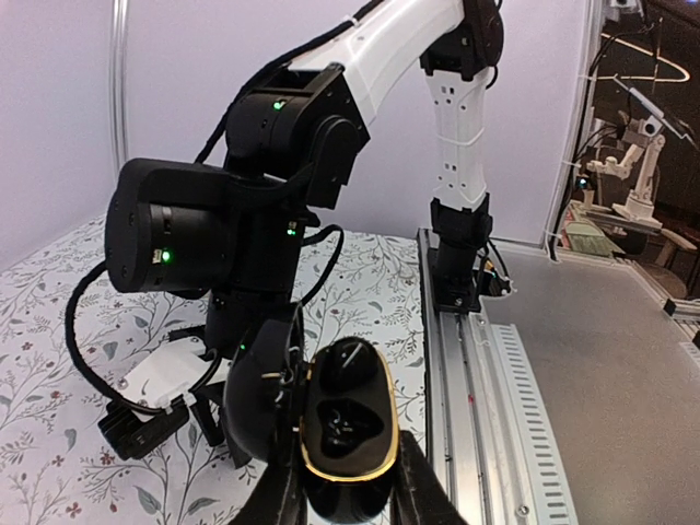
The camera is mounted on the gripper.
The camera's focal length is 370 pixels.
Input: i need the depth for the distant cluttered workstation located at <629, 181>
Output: 102.3cm
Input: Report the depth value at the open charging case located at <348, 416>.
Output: 7.8cm
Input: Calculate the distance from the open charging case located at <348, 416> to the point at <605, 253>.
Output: 93.5cm
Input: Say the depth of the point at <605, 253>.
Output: 76.4cm
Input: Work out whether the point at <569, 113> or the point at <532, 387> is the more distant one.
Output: The point at <569, 113>
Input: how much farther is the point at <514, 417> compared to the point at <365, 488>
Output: 26.3cm
